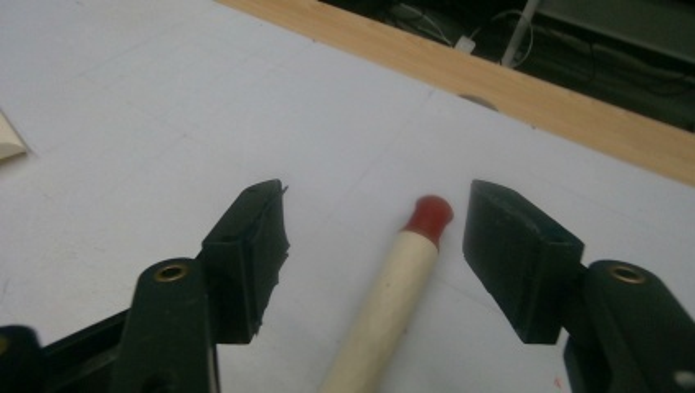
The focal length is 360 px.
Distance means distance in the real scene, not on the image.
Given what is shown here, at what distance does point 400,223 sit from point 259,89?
0.16 m

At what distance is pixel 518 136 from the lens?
256mm

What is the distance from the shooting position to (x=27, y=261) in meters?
0.19

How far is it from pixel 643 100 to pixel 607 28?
0.38 m

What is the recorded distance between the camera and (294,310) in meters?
0.18

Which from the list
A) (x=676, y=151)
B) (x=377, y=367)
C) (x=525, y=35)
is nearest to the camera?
(x=377, y=367)

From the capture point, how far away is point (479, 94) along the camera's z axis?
1.029 ft

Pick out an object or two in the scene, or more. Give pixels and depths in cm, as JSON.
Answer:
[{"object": "brush handle", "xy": [394, 295], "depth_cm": 16.0}]

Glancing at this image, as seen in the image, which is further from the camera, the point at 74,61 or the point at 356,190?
the point at 74,61

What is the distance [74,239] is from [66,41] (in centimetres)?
21.7

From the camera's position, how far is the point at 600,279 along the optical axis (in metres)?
0.07

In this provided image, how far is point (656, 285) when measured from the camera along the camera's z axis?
6.4cm

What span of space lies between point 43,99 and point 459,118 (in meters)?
0.31

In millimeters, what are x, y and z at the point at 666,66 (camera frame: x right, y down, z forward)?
(1258, -512, 1396)

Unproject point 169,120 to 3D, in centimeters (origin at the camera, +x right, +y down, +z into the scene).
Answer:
(-12.7, -5.4, 25.5)

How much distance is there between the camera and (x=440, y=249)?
0.654 ft

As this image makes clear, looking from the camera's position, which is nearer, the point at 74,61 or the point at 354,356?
the point at 354,356

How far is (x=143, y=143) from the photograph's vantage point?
0.24 metres
